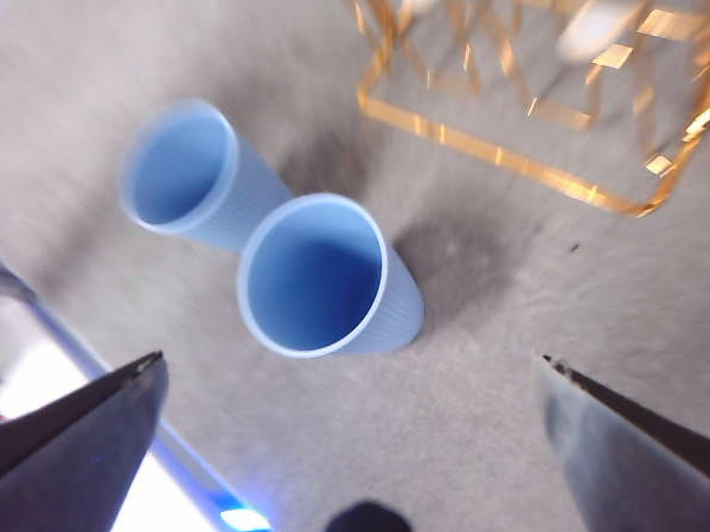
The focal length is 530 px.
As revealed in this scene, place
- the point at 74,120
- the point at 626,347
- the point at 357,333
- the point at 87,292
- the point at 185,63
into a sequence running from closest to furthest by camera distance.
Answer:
1. the point at 357,333
2. the point at 626,347
3. the point at 87,292
4. the point at 185,63
5. the point at 74,120

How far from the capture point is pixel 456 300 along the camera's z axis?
1.129ft

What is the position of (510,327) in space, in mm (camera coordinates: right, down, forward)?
(95, 38, 326)

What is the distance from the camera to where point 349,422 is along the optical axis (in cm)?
34.9

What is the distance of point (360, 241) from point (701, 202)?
0.196 m

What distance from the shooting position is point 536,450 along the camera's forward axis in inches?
11.91

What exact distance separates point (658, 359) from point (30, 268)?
0.523 metres

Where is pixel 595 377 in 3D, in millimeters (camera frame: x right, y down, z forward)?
(135, 63, 301)

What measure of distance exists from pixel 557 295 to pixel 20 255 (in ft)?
1.604

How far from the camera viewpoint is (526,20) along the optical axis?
1.260 ft

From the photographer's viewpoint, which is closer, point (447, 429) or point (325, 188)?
point (447, 429)

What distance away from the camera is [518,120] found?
362 mm

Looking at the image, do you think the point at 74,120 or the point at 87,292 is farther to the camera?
the point at 74,120

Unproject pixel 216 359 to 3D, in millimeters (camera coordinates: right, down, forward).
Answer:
(-104, 70, 402)

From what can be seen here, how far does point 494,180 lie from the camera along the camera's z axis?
0.357 metres

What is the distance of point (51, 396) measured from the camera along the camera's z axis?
1.492ft

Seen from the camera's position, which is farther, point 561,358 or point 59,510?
point 561,358

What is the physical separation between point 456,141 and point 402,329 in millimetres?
150

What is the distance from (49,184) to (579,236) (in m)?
0.494

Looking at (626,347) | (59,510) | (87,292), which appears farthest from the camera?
(87,292)

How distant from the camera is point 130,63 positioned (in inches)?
21.51

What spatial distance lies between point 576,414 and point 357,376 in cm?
25.0

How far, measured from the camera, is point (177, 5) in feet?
1.793
